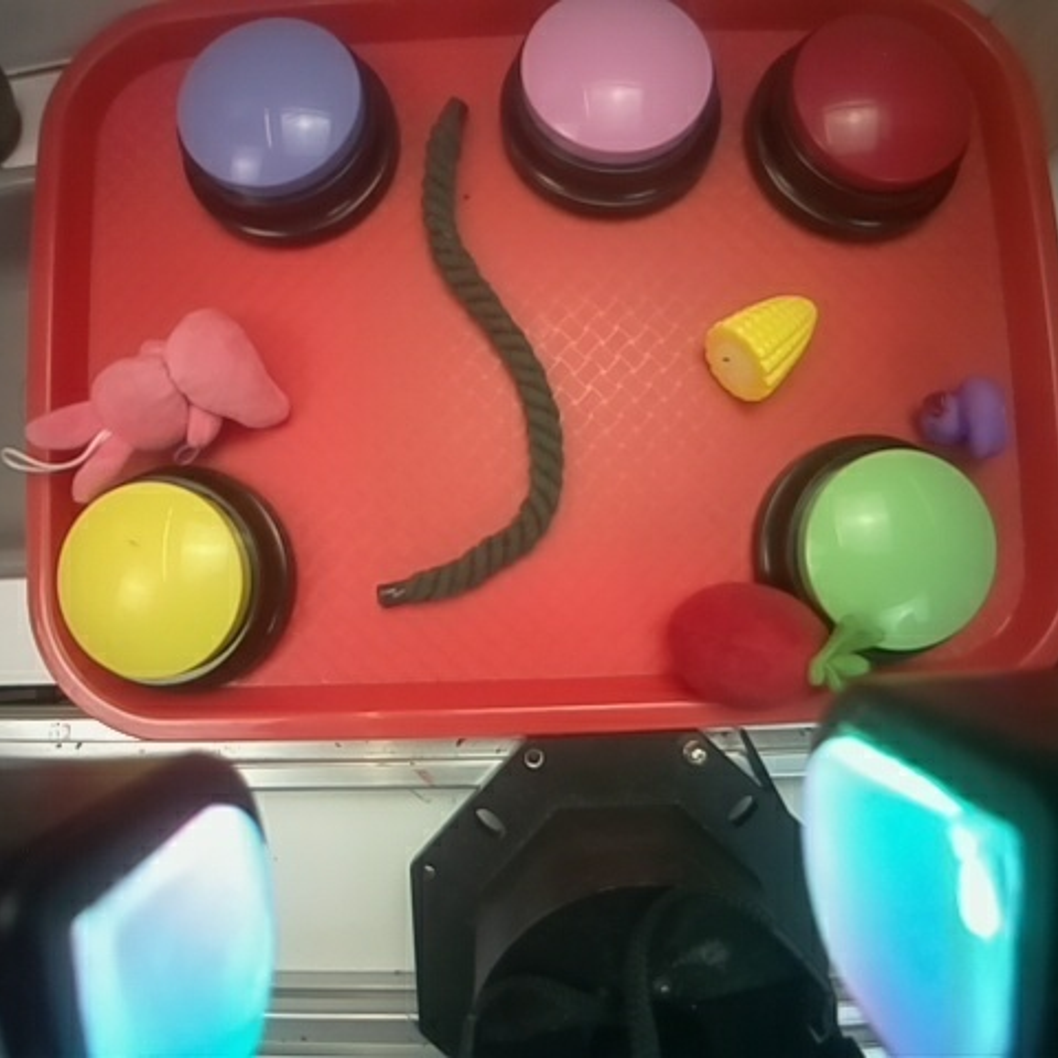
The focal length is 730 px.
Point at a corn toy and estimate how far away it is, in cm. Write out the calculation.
Pixel: (759, 344)
Edges: (718, 383), (804, 297)
Span in pixels = √((804 - 718)² + (383 - 297)²) = 122 px
Physical span ≈ 4.4 cm
Depth = focal length · physical span / span in pixels = 730 · 4.4 / 122 = 26.3 cm
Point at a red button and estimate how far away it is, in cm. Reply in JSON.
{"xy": [880, 104], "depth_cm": 25.3}
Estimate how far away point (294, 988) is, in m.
0.280
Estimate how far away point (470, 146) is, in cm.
29.0
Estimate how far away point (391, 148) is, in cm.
28.4
